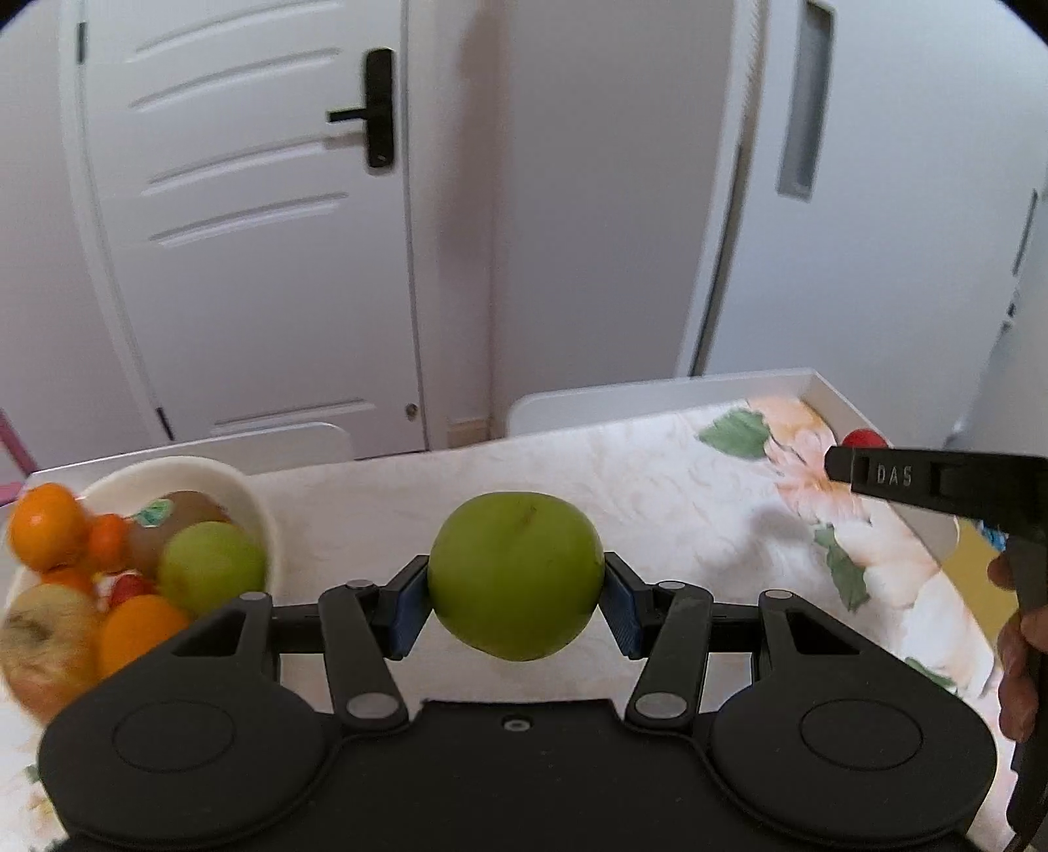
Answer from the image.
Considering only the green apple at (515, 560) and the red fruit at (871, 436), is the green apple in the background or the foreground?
The foreground
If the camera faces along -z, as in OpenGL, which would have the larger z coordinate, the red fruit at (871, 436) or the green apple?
The green apple
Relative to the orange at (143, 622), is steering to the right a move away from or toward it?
Away from
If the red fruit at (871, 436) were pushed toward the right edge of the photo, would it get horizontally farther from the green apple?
Yes
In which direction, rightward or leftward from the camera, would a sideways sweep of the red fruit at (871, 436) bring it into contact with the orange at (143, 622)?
Leftward
